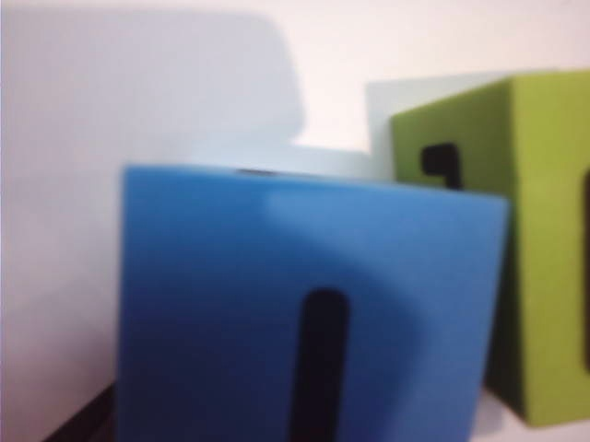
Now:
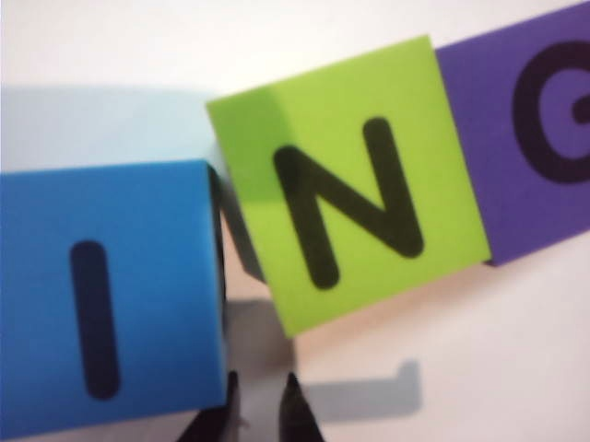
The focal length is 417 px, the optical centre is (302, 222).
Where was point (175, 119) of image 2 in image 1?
[362, 82]
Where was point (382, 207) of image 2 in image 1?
out of view
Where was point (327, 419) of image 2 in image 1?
out of view
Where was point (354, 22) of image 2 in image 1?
out of view
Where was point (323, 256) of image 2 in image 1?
out of view
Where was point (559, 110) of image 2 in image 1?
out of view
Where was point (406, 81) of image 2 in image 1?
out of view
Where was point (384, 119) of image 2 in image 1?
out of view
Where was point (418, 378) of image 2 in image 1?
out of view
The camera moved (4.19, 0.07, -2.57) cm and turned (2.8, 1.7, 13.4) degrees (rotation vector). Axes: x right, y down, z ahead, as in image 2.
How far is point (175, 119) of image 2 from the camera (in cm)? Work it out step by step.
Match in image 1: (362, 82)
Lens distortion: small
Corrected for the turn = (362, 82) rotated by (-2.8, -1.7, -13.4) degrees = (318, 96)
Parallax in x = 318 − 175 = 143 px
Pixels from centre = 318 − 302 = 16 px
Depth = (focal length × move right − pixels from centre × move ahead) ÷ parallax = (417 × 4.19 − 16 × (-2.57)) ÷ 143 = (1747.23 − (-41.12)) ÷ 143 = 1788.35 ÷ 143 = 12.5 cm
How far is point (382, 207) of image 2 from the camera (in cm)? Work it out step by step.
Match in image 1: out of view, so can't triangulate
Depth ≈ 8.6 cm
